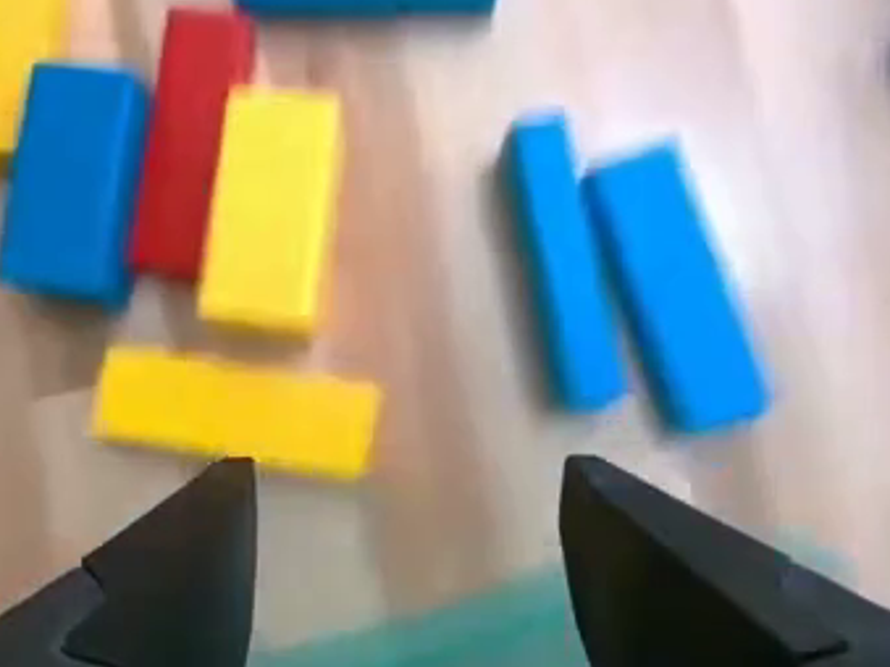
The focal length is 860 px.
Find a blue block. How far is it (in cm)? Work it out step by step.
Location: (77, 161)
Endpoints: (62, 296), (83, 66)
Span in pixels = sqrt((83 - 62)**2 + (296 - 66)**2) = 231 px
Real span ~ 6.2 cm
Depth = focal length * real span / span in pixels = 860 * 6.2 / 231 = 23.1 cm
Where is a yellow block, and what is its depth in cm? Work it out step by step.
Location: (187, 403)
Endpoints: (99, 387), (370, 434)
Span in pixels = sqrt((370 - 99)**2 + (434 - 387)**2) = 275 px
Real span ~ 7.4 cm
Depth = focal length * real span / span in pixels = 860 * 7.4 / 275 = 23.1 cm
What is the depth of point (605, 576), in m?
0.090
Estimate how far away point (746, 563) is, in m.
0.075
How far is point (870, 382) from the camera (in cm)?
22.8
